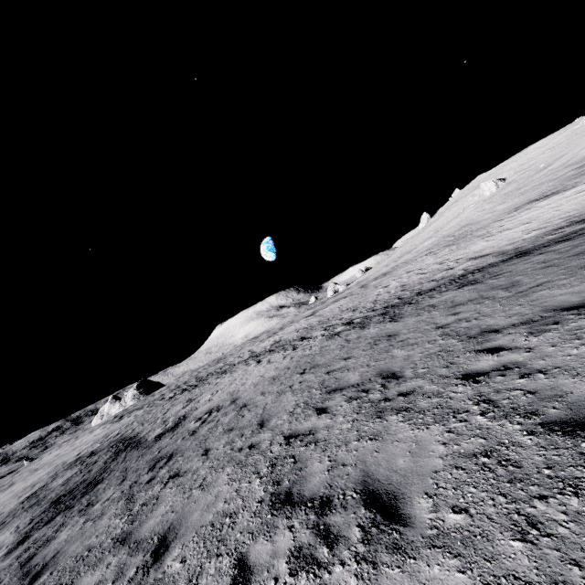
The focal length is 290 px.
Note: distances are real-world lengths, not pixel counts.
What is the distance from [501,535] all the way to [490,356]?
3.98 meters

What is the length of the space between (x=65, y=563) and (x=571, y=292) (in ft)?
42.5

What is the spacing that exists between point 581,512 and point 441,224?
63.2 meters

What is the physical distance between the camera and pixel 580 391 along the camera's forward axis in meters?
3.77

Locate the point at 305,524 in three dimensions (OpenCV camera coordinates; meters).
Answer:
(0.18, 3.12, 3.93)

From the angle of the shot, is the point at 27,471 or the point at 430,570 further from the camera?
the point at 27,471

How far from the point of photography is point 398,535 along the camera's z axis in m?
3.10

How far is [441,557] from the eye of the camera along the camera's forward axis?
268 centimetres

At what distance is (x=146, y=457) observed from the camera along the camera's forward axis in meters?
12.1

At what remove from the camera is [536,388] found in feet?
14.0

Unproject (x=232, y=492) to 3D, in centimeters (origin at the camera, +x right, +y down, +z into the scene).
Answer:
(-118, 393, 575)

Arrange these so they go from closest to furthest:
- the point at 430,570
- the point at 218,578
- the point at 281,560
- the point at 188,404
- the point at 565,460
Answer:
the point at 430,570 < the point at 565,460 < the point at 281,560 < the point at 218,578 < the point at 188,404

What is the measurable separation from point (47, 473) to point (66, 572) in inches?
966

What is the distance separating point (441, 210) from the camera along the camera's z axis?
70.5m

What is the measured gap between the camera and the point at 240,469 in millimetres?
6562

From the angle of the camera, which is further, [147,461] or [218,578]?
[147,461]

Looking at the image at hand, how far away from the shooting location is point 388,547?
119 inches

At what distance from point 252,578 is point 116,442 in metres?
22.4

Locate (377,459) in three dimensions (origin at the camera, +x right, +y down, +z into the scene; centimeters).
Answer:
(130, 257, 451)

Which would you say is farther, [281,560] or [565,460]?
[281,560]

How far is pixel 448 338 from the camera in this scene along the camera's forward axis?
7.98 meters

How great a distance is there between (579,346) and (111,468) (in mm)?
17294

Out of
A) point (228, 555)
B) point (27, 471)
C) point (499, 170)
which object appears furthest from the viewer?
point (499, 170)
